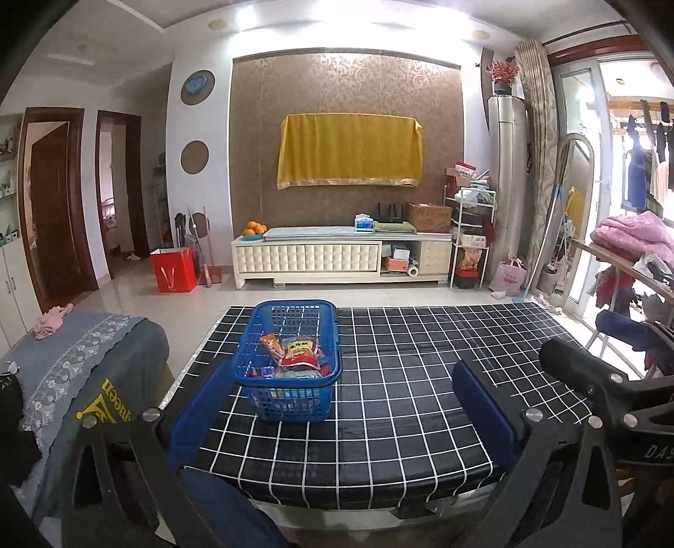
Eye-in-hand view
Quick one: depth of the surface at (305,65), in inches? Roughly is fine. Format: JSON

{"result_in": 64}

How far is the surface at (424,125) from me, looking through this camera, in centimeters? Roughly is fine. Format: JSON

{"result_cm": 187}

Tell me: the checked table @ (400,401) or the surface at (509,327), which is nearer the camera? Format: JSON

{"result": "checked table @ (400,401)"}

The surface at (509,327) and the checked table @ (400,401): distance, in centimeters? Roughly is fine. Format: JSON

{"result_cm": 47}

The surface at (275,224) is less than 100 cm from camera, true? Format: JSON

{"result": false}

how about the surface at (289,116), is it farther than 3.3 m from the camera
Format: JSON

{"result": false}

